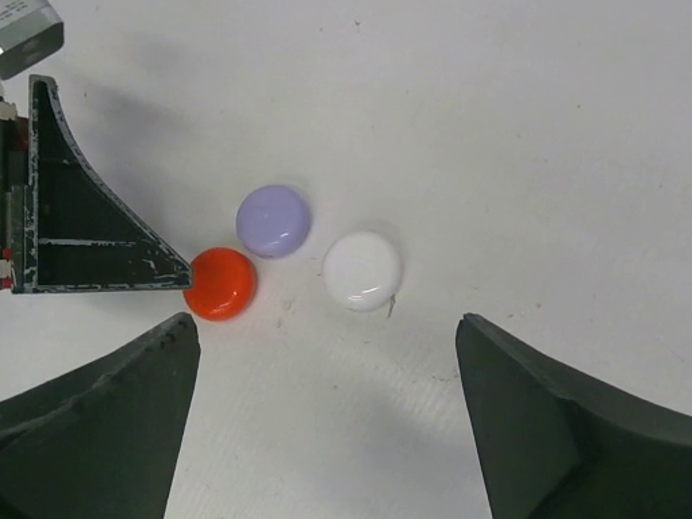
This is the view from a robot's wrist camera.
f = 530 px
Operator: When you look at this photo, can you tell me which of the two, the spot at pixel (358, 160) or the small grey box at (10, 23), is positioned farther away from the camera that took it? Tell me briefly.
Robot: The spot at pixel (358, 160) is deeper.
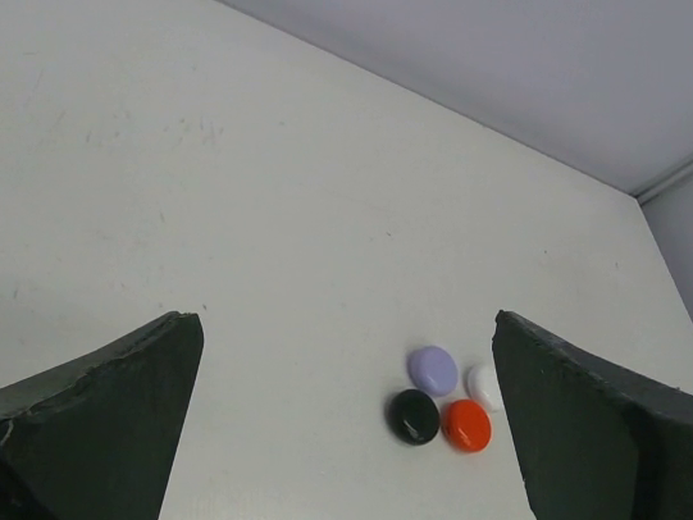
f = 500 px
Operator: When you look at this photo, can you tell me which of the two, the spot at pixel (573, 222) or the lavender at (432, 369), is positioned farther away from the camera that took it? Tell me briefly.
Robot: The spot at pixel (573, 222) is deeper.
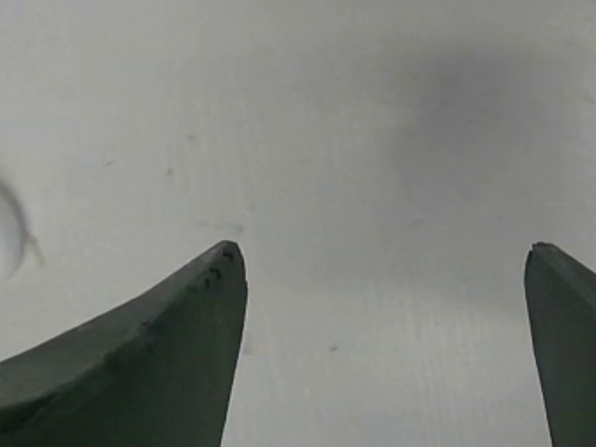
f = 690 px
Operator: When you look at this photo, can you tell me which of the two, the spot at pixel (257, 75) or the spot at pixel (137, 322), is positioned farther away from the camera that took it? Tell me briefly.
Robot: The spot at pixel (257, 75) is deeper.
